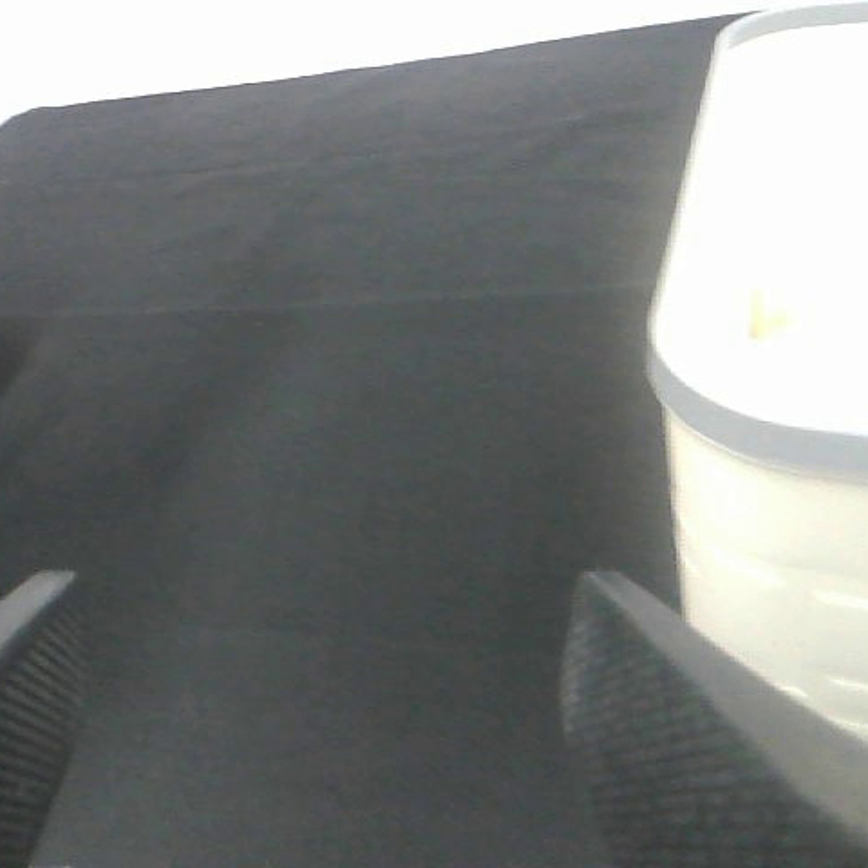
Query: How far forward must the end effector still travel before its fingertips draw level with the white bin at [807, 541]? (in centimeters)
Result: around 14.2 cm
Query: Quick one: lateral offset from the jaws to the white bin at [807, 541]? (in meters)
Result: right: 0.151 m
